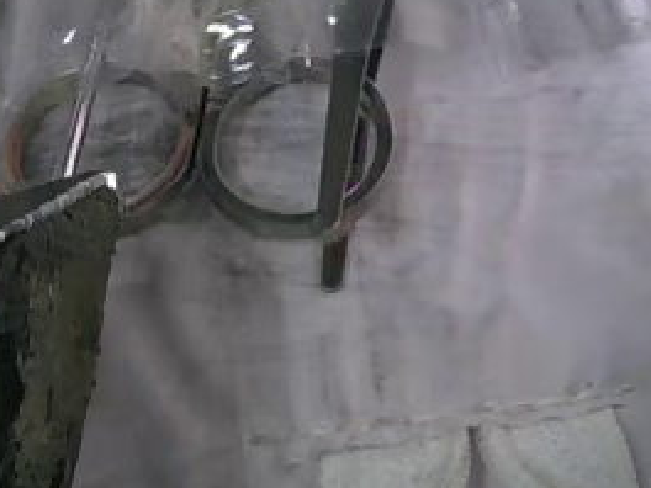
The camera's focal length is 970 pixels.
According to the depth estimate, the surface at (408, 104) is 11.1 cm from the camera.
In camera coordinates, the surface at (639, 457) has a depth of 8.4 cm.
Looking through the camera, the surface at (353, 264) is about 9.9 cm away.
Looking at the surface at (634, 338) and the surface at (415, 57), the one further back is the surface at (415, 57).
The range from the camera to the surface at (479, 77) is 11.2 cm.
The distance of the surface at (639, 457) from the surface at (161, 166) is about 5.8 cm.
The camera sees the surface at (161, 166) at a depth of 10.8 cm.
